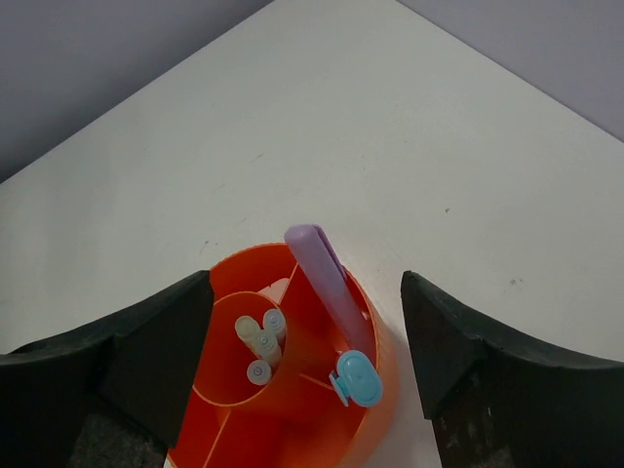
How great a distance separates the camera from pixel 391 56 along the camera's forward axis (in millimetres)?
458

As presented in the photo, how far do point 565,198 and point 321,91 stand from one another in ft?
0.96

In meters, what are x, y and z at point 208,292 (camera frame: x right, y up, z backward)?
(-0.042, -0.023, -0.144)

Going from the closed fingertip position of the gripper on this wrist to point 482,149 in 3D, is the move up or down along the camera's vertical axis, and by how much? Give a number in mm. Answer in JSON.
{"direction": "up", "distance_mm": 95}

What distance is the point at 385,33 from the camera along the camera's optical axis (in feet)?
1.58

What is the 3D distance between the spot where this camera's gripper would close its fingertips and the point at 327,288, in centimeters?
8.0

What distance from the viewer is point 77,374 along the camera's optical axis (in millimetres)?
68

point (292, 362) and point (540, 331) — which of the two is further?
point (540, 331)

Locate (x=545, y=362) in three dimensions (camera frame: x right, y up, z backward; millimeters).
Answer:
(37, -22, -63)

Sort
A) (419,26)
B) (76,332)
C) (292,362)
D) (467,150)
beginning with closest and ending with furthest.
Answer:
(76,332) → (292,362) → (467,150) → (419,26)

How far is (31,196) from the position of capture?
574 millimetres

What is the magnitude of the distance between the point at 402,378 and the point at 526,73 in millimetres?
314

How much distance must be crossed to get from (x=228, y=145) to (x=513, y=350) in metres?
0.45

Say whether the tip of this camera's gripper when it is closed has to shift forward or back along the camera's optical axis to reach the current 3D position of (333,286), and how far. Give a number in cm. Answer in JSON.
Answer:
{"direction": "forward", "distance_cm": 7.8}

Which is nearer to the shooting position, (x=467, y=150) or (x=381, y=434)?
(x=381, y=434)

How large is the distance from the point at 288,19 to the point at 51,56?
0.37 metres

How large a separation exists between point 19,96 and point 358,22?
535mm

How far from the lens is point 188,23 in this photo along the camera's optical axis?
63.2cm

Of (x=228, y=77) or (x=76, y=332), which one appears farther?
(x=228, y=77)

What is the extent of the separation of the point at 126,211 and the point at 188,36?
1.146 feet

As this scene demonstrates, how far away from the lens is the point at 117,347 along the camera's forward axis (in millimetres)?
81

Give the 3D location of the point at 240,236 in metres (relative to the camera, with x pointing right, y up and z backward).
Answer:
(-0.083, -0.005, -0.397)

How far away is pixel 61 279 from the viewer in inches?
18.05

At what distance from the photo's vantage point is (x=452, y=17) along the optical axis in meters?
0.42

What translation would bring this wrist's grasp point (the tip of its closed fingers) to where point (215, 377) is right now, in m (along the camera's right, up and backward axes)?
(-0.054, -0.065, -0.070)

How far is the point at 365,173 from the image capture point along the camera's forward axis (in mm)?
384

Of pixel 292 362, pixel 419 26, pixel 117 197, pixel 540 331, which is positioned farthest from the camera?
pixel 117 197
